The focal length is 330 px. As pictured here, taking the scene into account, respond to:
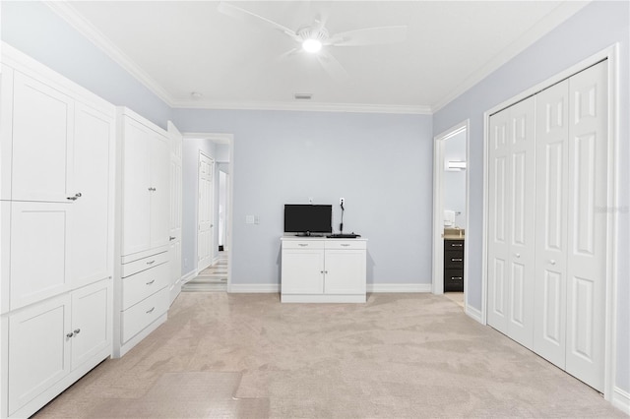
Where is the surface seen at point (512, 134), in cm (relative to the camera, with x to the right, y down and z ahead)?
(195, -74, 325)

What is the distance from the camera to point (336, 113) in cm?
514

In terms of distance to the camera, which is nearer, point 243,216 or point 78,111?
point 78,111

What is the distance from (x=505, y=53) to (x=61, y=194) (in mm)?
3999

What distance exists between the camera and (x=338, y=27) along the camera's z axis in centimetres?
287

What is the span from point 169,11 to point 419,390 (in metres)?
3.48

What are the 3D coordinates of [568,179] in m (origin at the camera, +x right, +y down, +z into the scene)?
(1.96, -0.23, 2.55)

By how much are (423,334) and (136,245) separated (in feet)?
9.74

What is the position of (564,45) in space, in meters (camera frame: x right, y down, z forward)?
(1.98, -1.30, 2.62)

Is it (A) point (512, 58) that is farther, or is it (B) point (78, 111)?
(A) point (512, 58)

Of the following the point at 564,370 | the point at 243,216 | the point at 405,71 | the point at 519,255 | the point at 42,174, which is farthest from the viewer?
the point at 243,216

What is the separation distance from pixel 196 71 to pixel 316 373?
11.3 ft

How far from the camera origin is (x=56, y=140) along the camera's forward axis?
2129 mm

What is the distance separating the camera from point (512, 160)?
3.25 m

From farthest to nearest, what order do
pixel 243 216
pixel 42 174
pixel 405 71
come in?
pixel 243 216
pixel 405 71
pixel 42 174

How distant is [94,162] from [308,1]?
199 cm

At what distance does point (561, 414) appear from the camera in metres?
2.06

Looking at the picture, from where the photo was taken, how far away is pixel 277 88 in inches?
172

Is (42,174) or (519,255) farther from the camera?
(519,255)

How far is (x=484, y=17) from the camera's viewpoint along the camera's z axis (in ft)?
8.92

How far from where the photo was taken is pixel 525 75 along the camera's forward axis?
10.1ft

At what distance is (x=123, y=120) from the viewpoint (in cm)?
286

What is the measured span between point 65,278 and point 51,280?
0.12m
